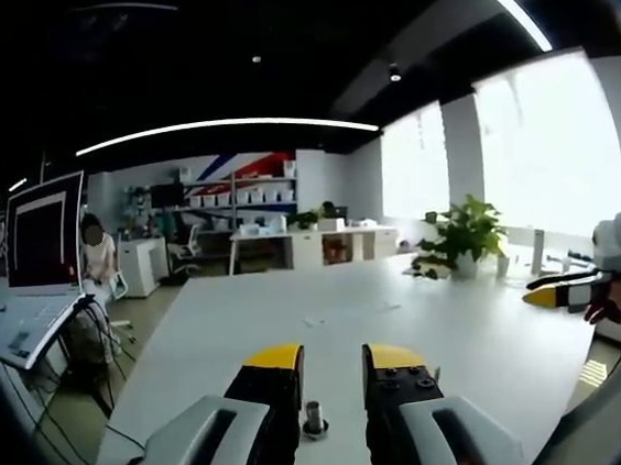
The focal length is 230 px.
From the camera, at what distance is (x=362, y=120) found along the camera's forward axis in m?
4.35

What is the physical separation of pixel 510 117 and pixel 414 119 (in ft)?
6.41

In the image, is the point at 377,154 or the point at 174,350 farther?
the point at 377,154

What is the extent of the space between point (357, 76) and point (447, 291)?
2978 mm

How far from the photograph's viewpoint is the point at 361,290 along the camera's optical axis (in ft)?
2.67

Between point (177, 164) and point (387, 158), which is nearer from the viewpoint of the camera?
point (387, 158)

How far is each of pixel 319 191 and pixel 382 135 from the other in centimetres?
225.4

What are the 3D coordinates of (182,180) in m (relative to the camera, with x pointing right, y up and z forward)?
(-3.172, 1.285, 5.035)

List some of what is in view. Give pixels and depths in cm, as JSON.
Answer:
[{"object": "short metal cylinder", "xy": [315, 418], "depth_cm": 22.2}]

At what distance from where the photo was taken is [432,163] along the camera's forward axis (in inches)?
121.30

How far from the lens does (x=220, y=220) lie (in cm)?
545.4

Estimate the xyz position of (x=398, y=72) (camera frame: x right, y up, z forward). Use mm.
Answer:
(989, 1936, 2155)

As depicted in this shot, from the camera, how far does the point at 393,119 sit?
3.89 m

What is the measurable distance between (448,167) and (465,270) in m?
2.40

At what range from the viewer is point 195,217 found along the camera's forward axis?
5297 millimetres

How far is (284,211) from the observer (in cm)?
583.7

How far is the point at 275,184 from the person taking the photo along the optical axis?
5.77m

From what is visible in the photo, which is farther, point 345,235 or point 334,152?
point 334,152
